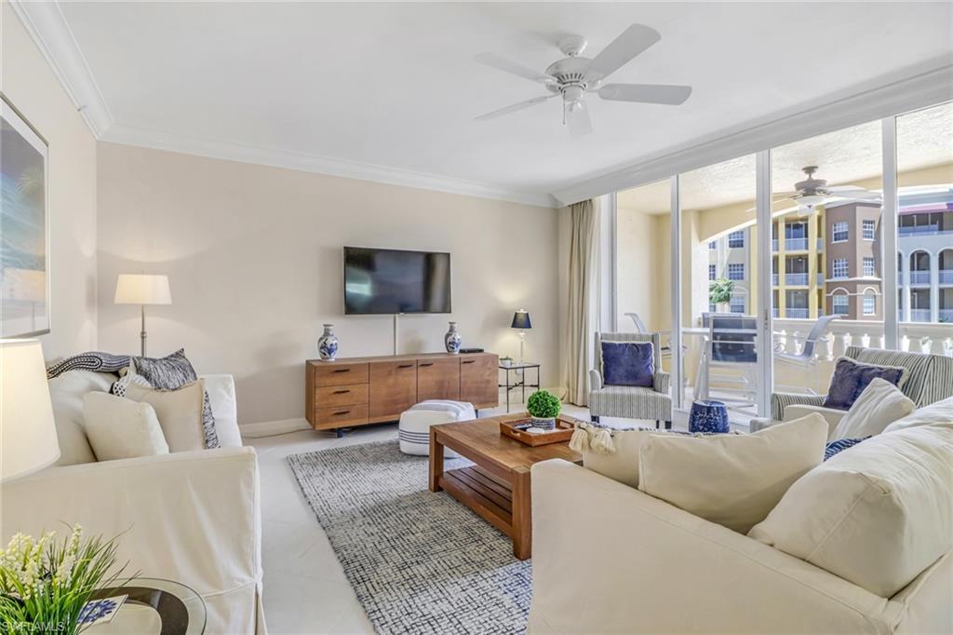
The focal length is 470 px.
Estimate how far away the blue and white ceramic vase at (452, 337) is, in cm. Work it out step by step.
Endpoints: (453, 321), (452, 354)
Physical size: about 34.3 cm
Size in pixels = sqrt((453 - 452)^2 + (354 - 321)^2) = 33 px
Distance = focal length * physical size / size in pixels = 470 * 34.3 / 33 = 488.5 cm
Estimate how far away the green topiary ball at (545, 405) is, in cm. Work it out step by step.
Endpoints: (526, 403), (561, 403)
Physical size: about 21.0 cm
Size in pixels = 561 - 526 = 35 px
Distance = focal length * physical size / size in pixels = 470 * 21.0 / 35 = 282.0 cm
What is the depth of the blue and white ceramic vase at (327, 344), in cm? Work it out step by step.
Endpoints: (328, 323), (328, 361)
Physical size: about 34.3 cm
Size in pixels = 361 - 323 = 38 px
Distance = focal length * physical size / size in pixels = 470 * 34.3 / 38 = 424.2 cm
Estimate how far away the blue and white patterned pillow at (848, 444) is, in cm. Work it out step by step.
Endpoints: (823, 460), (869, 436)
Physical size: about 16.0 cm
Size in pixels = sqrt((869 - 823)^2 + (460 - 436)^2) = 52 px
Distance = focal length * physical size / size in pixels = 470 * 16.0 / 52 = 144.6 cm
